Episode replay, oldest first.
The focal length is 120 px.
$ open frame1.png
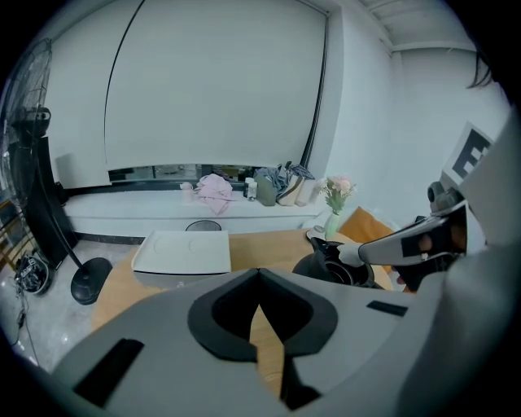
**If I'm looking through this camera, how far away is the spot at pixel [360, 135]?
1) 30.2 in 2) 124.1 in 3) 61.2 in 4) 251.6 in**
1

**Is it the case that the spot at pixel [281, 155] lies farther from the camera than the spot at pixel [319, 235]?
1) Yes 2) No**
1

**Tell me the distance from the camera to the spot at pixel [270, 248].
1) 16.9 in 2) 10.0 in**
1

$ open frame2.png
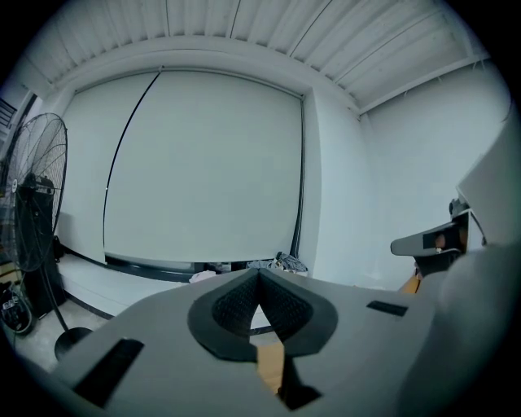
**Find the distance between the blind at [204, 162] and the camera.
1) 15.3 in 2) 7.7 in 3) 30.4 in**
3

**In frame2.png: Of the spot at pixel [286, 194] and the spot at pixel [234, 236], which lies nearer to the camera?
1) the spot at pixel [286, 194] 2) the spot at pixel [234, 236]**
2

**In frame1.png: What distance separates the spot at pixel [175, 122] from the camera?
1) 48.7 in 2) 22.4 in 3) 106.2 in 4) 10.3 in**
2

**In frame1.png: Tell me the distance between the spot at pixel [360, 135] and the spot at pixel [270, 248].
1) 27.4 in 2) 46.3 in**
2

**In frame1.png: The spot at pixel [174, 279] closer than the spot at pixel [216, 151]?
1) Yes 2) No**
1

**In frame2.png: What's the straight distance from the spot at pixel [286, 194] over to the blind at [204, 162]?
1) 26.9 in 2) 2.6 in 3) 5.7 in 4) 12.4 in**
1

